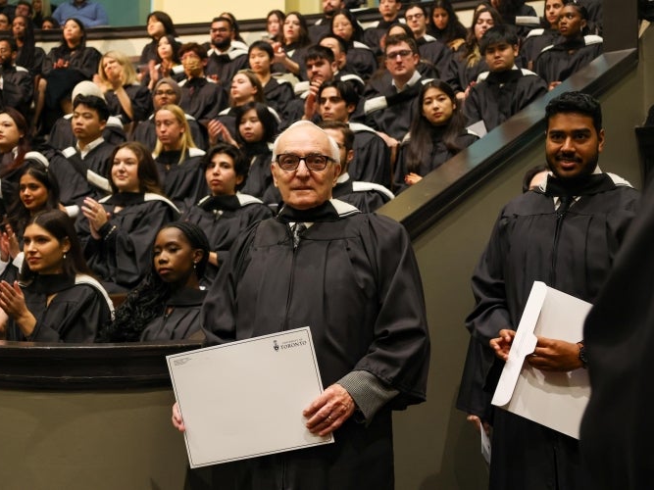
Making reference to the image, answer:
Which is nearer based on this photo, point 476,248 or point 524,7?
point 476,248

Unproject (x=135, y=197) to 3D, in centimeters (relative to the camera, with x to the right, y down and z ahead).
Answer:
(-128, -32, 644)

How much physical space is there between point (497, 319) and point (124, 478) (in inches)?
52.6

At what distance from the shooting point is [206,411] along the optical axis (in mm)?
2686

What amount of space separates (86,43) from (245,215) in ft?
25.0

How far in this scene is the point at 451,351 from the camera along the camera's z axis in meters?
3.77

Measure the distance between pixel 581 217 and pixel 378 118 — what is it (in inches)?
173

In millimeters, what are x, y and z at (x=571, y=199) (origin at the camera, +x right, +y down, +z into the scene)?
(798, -149, 3138)

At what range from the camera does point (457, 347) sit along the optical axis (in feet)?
12.4

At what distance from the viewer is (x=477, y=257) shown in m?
3.95

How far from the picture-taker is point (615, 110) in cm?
494

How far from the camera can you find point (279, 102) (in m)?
9.01

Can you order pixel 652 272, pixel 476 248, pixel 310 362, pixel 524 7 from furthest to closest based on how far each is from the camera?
pixel 524 7 → pixel 476 248 → pixel 310 362 → pixel 652 272

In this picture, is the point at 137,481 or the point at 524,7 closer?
the point at 137,481

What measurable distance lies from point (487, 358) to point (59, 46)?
1023 cm

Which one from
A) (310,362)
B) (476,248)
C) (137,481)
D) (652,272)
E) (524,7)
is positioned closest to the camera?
(652,272)

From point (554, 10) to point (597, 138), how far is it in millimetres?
5815

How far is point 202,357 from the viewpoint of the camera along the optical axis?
2682 millimetres

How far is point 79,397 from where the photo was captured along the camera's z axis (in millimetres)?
3212

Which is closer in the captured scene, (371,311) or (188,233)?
(371,311)

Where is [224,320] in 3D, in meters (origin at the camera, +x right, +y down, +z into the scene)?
(-0.31, 0.23, 2.87)

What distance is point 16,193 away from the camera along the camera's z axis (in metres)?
6.91

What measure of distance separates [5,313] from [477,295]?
2.16 m
